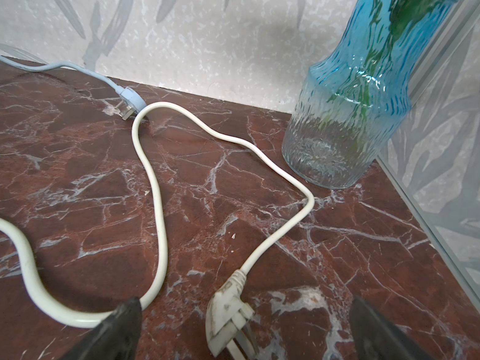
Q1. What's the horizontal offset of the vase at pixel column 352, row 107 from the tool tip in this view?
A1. Centering the tool tip on the vase at pixel column 352, row 107 calls for a sideways translation of 11.3 cm to the right.

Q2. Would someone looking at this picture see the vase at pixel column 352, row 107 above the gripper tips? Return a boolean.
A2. True.

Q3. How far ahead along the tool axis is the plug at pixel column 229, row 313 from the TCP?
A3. Measured along the approach axis, the fingertips are short of the plug at pixel column 229, row 313 by 2.6 cm.

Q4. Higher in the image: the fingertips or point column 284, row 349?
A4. In the image, the fingertips appear higher than point column 284, row 349.

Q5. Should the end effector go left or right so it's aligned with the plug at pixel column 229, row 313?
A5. From the hand's current position, the plug at pixel column 229, row 313 is to the left.

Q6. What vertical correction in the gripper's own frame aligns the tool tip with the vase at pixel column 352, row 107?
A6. The gripper's vertical error to the vase at pixel column 352, row 107, expressed in its own frame, is 6.0 cm up.

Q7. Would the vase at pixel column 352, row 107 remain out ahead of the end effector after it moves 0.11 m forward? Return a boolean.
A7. True

